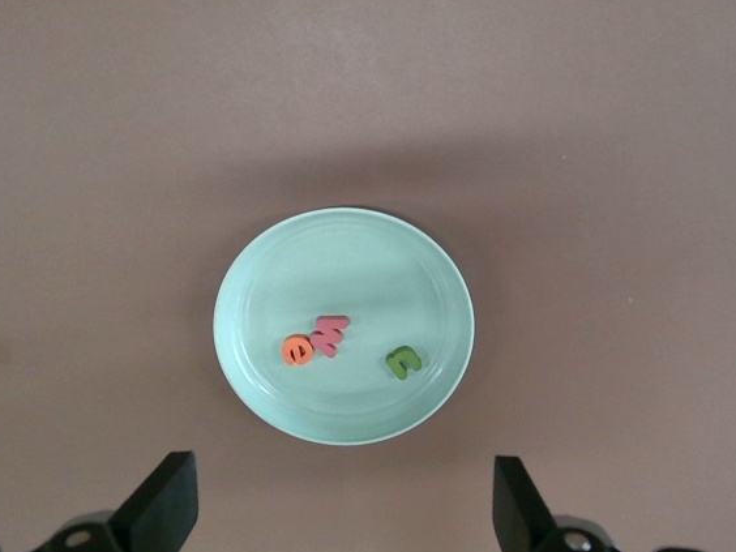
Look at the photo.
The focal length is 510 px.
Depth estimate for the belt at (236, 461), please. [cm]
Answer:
no belt in this image
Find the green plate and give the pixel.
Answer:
(264, 384)
